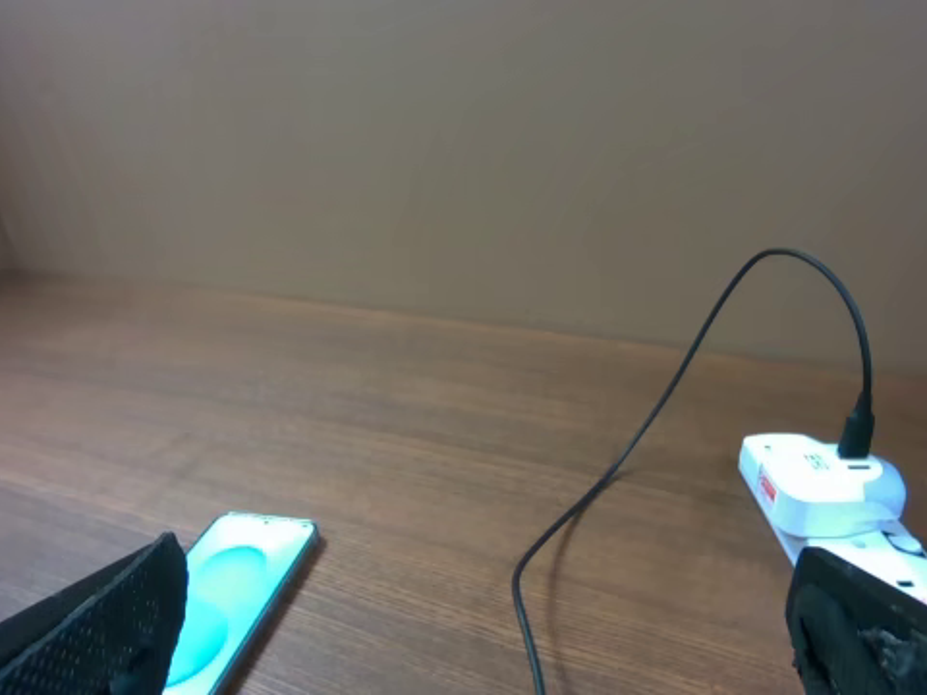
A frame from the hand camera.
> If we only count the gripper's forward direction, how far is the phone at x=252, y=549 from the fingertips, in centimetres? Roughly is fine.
20
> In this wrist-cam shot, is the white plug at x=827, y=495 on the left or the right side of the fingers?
right
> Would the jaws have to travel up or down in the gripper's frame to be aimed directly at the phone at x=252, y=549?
down
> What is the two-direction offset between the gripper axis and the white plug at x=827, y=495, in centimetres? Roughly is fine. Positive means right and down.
[17, 13]
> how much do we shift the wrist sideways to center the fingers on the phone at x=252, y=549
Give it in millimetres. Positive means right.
-137
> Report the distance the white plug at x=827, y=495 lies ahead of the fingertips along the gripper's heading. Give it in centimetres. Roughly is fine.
19
